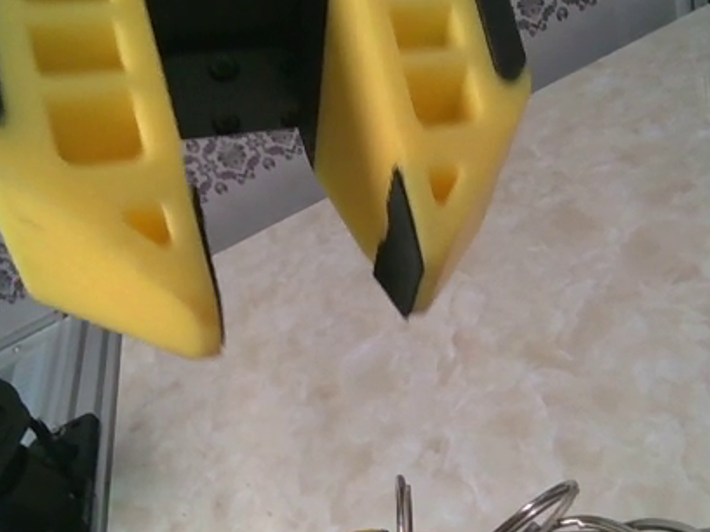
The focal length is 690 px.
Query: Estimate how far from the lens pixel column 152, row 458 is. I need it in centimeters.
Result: 55.9
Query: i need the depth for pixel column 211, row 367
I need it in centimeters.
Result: 61.5
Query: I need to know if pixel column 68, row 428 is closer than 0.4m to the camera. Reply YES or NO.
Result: NO
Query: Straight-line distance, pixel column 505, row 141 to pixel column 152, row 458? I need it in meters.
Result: 0.521
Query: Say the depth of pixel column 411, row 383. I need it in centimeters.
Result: 50.2
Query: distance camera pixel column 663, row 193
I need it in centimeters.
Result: 53.6
